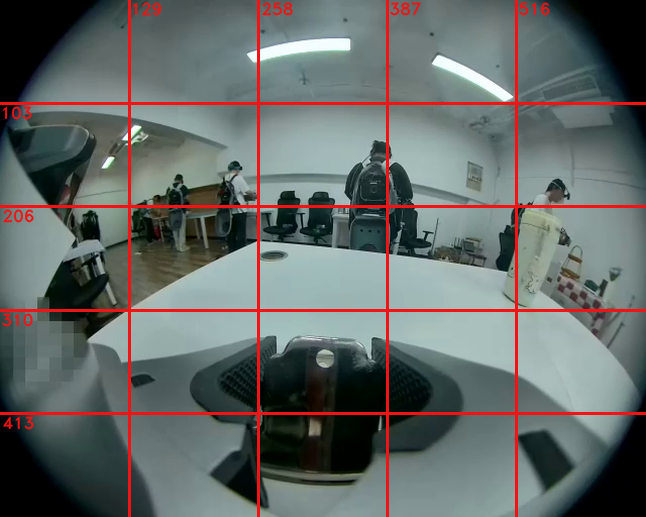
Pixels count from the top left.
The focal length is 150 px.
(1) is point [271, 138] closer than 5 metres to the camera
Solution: yes
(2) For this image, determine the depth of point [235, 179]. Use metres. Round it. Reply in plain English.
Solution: The camera is separated from point [235, 179] by 2.0 metres.
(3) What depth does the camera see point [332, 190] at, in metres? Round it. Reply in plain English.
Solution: The scene depth at point [332, 190] is 2.6 metres.
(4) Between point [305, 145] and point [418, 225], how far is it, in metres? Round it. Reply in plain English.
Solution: Point [418, 225] and point [305, 145] sit about 2.5 metres from each other.
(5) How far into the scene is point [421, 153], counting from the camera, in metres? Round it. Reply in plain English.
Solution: Judging by eye, point [421, 153] is 2.1 metres from the camera.
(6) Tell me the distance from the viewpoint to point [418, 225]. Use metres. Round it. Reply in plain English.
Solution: Judging by eye, point [418, 225] is 2.6 metres from the camera.
